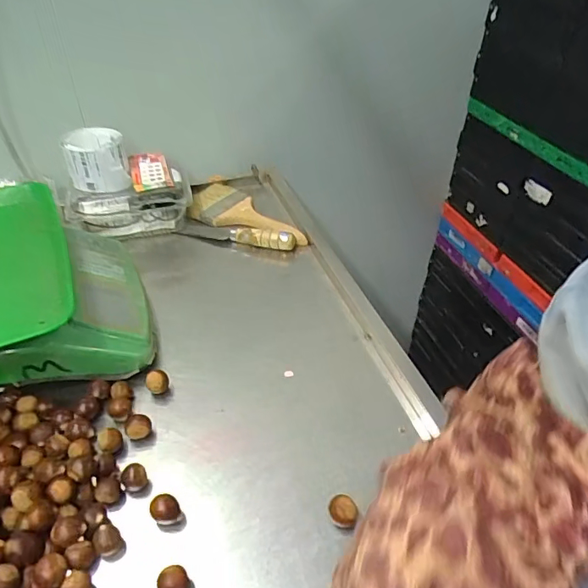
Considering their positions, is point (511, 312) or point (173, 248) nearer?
point (173, 248)

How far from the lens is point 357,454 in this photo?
18.18 inches

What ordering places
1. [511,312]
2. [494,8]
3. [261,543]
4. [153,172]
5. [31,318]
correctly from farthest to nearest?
[511,312], [494,8], [153,172], [31,318], [261,543]

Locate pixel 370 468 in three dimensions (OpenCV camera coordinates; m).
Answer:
(0.070, 0.159, 0.449)

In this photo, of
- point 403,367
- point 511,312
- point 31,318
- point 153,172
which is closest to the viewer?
point 31,318

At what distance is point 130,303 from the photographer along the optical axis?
0.559m

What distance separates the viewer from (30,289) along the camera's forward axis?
1.564 ft

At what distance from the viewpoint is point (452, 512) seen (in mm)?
260

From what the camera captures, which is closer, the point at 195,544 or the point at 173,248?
the point at 195,544

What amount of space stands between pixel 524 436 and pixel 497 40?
0.782 m

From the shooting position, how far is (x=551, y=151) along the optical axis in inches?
30.55

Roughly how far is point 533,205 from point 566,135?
0.440 ft

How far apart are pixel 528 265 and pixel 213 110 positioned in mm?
647

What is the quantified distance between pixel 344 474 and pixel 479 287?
721 mm

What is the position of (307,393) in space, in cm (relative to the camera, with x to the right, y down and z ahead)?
(1.5, 10.6, 52.4)

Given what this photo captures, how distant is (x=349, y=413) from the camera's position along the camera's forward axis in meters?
0.499

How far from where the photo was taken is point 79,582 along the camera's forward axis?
14.34 inches

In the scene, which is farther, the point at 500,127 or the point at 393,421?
the point at 500,127

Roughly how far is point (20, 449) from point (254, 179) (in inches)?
21.38

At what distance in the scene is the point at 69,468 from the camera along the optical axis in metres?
0.412

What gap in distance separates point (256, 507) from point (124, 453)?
13.6 centimetres

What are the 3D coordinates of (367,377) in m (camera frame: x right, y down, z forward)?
(0.079, 0.090, 0.533)

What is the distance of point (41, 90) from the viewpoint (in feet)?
2.353
